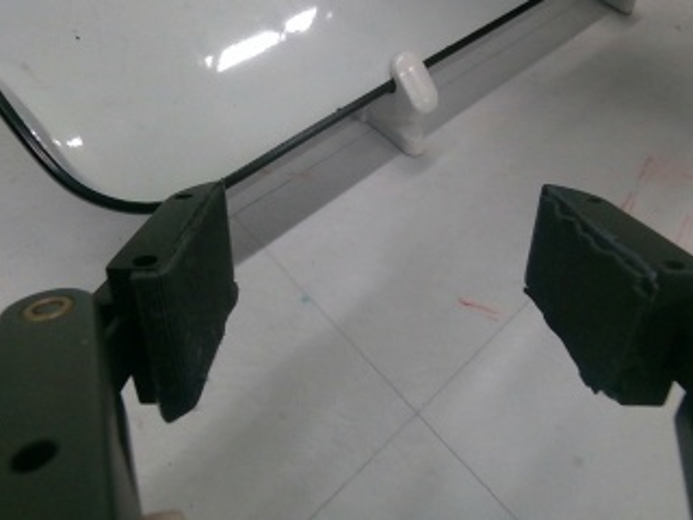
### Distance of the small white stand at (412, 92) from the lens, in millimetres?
Approximately 164 millimetres.

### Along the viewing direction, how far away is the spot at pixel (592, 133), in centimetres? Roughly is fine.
20 centimetres.

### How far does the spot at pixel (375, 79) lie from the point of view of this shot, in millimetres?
Depth: 163 millimetres.

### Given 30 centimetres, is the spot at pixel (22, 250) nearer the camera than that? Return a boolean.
True

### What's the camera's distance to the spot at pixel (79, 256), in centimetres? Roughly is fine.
The spot at pixel (79, 256) sits about 16 centimetres away.

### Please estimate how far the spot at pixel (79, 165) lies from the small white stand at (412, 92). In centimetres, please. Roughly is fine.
roughly 11 centimetres

